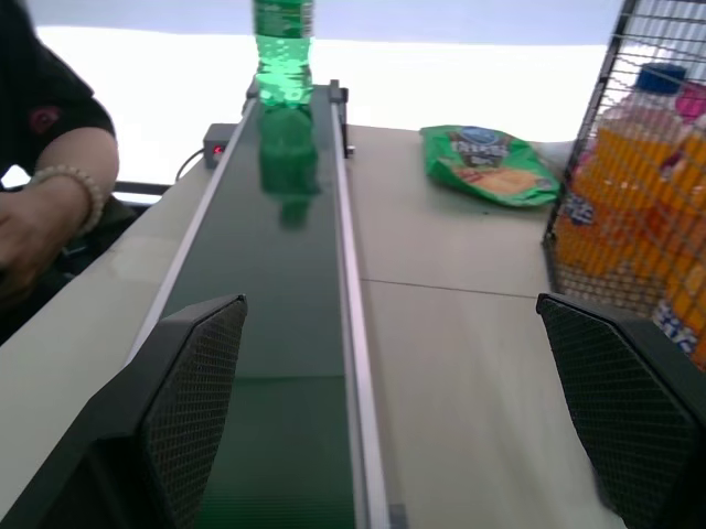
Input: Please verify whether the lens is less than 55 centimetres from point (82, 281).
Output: yes
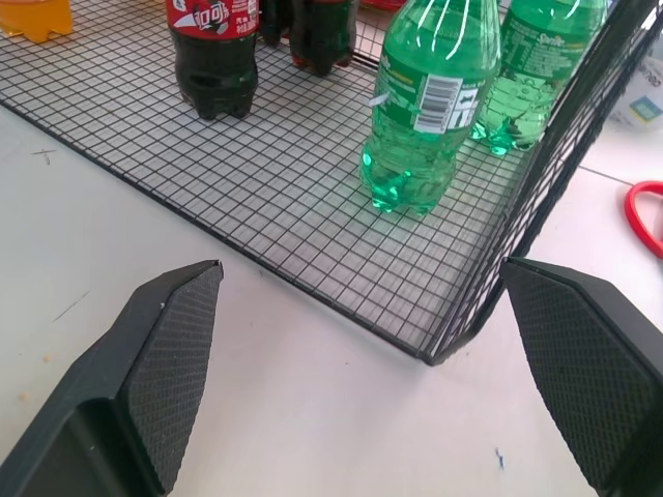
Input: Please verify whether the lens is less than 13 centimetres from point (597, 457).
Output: yes
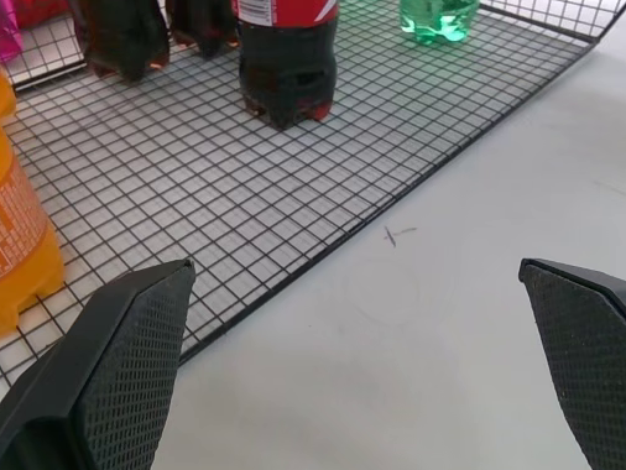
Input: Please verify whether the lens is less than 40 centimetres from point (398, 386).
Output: yes
